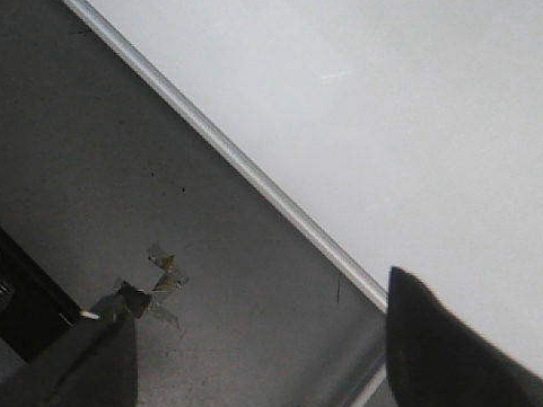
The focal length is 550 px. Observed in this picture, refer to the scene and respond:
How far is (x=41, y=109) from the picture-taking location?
1060 mm

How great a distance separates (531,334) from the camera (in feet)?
1.32

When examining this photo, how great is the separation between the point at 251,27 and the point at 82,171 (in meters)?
0.78

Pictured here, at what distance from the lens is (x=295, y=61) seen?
0.37 metres

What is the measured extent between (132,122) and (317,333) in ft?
1.84

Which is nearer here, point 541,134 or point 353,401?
point 541,134

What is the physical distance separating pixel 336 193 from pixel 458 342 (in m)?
0.33

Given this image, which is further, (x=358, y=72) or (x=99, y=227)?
(x=99, y=227)

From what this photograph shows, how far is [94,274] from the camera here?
3.417 feet

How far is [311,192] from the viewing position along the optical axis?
1.401ft

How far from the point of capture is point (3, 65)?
41.60 inches

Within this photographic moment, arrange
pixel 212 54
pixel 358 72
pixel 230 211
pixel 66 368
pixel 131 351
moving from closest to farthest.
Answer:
pixel 66 368, pixel 131 351, pixel 358 72, pixel 212 54, pixel 230 211

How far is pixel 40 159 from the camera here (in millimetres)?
1047

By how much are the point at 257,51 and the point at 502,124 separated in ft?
0.54

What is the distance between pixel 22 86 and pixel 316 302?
0.72m

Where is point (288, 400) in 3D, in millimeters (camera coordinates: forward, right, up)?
(1093, 32, -380)

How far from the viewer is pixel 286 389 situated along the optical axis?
1.09m

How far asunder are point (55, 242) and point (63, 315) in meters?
0.17

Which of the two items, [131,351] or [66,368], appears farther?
[131,351]

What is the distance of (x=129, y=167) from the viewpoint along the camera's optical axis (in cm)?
108.4

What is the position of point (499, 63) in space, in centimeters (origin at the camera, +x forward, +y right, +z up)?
(31.3, 12.7, 7.8)

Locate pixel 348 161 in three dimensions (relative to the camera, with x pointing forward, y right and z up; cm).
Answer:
(39.6, 5.4, 3.0)

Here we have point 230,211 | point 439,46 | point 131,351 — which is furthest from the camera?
point 230,211
